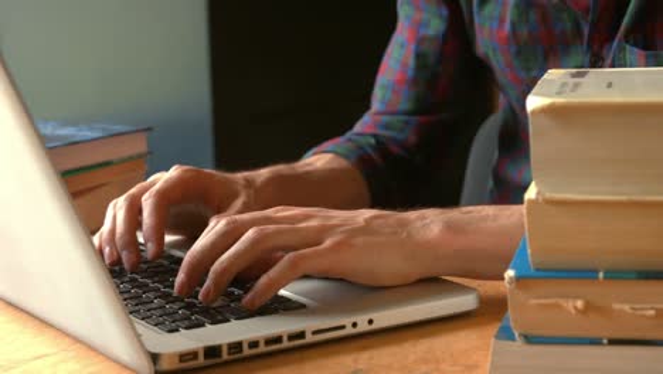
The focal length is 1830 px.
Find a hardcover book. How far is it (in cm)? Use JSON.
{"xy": [91, 143], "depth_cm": 172.8}
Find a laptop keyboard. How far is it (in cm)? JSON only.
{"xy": [179, 309], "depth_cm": 134.8}
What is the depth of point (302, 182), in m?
1.781
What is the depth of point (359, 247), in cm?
140.4
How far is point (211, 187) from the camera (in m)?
1.626
